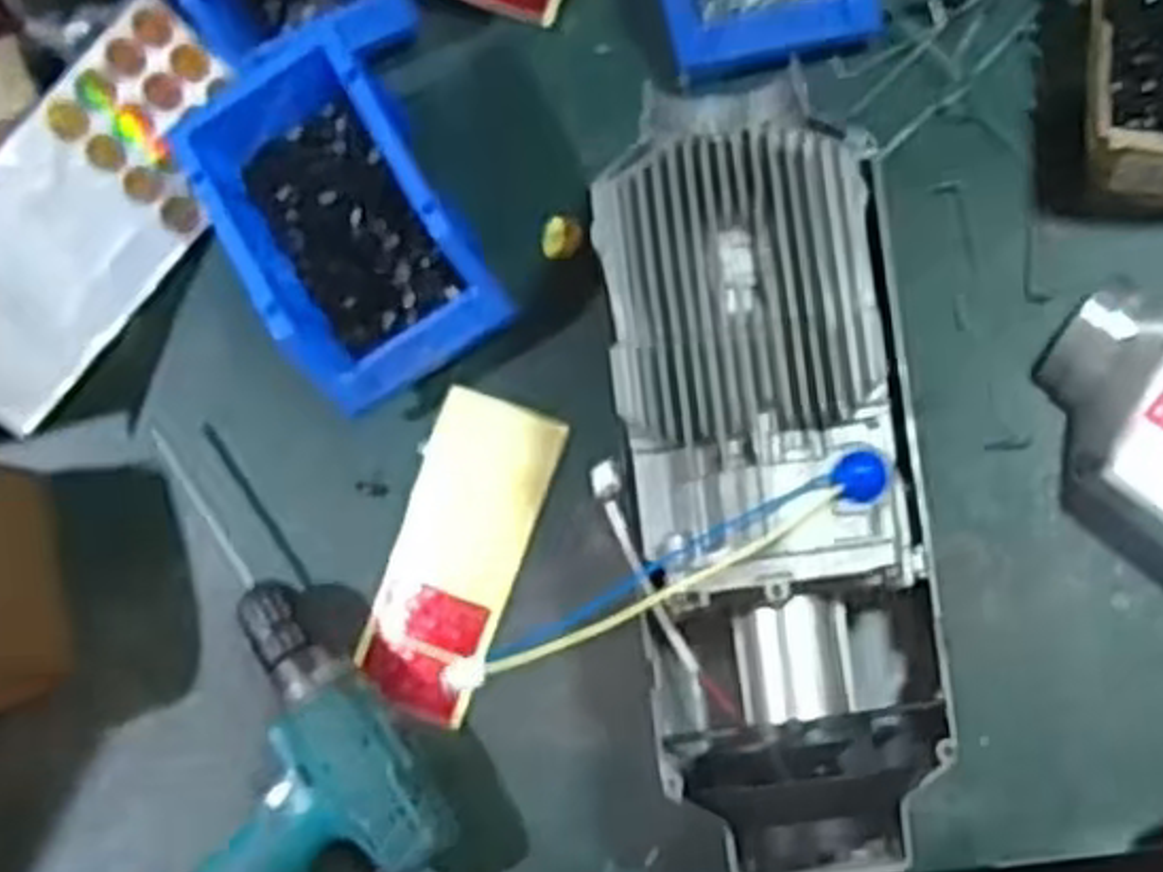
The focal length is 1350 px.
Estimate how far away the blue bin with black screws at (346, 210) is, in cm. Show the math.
Edges: (240, 78), (426, 377)
True size: about 20.2 cm
Size in pixels = sqrt((426 - 240)^2 + (377 - 78)^2) = 352 px
Distance = focal length * true size / size in pixels = 1350 * 20.2 / 352 = 77.5 cm
